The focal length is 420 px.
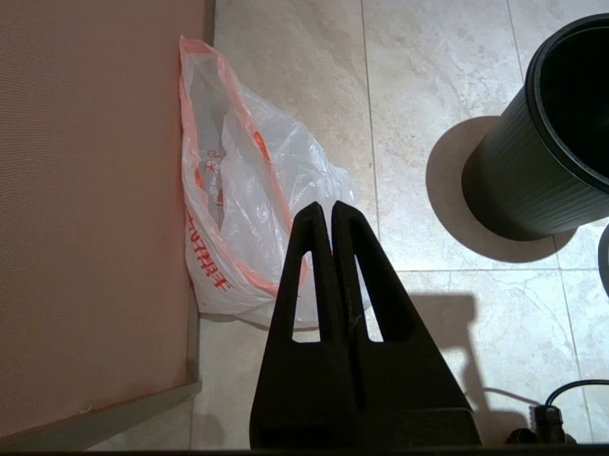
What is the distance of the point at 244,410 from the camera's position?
64.3cm

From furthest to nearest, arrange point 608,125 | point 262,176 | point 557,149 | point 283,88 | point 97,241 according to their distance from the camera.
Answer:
point 283,88, point 608,125, point 262,176, point 557,149, point 97,241

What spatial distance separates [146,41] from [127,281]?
0.803 feet

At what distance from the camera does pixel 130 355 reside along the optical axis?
1.208ft

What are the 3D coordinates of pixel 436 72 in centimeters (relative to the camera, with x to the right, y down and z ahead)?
(26.7, -31.9, 87.3)

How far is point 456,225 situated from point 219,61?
0.48 meters

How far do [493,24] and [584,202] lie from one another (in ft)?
1.92

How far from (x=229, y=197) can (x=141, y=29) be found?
22.6cm

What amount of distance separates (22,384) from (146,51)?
33.2 centimetres

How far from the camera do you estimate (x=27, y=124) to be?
0.23 m

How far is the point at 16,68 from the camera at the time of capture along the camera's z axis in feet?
0.73

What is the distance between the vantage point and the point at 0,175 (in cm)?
20.7

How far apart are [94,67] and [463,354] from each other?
0.65m

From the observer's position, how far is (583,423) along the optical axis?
0.66 meters

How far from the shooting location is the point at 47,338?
24.5 centimetres

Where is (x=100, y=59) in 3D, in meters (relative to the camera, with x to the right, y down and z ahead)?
(-0.159, -0.131, 0.320)

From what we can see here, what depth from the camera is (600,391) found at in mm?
679

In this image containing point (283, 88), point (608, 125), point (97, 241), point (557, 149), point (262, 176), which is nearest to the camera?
point (97, 241)

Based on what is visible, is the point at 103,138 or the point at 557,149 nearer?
the point at 103,138

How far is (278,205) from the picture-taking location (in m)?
0.57

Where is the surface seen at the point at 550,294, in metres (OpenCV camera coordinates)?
(0.412, 0.112, 0.717)

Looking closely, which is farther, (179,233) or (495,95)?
(495,95)

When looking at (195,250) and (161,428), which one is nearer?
(195,250)
